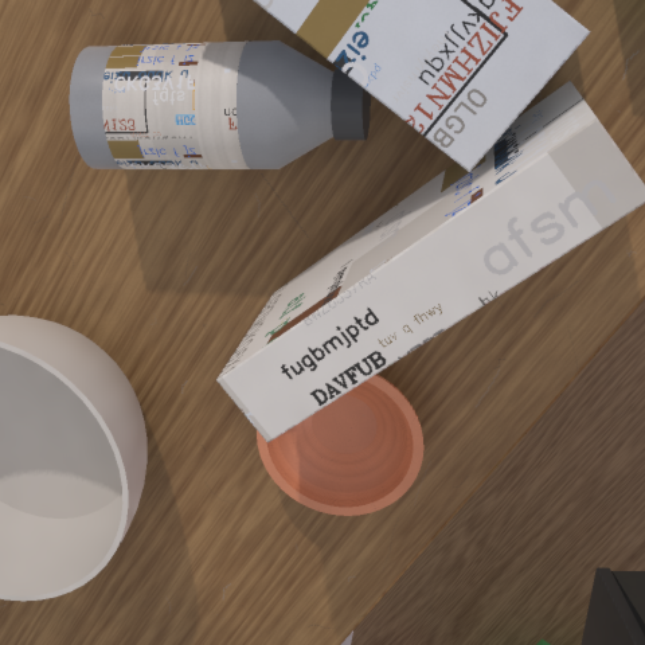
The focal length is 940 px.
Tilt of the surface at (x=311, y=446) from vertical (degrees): 59
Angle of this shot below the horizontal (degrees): 68
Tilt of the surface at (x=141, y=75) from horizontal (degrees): 37
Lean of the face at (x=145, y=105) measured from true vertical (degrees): 81
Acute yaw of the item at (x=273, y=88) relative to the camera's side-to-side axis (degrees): 1
